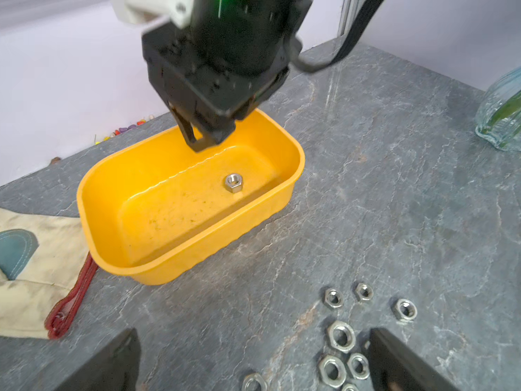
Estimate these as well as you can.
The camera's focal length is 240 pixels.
Work out how the tool tip must move in its own frame to touch the nut located at 334,382. Give it in mm. Answer: 72 millimeters to the right, 128 millimeters down, 54 millimeters forward.
How far is it, along the gripper's heading, from the fingertips to the worn work glove located at 3,280? Give it in mm. Answer: 136 millimeters.
The worn work glove located at 3,280, left or right of the fingertips, and how much? Give it in mm. Answer: 273 millimeters to the left.
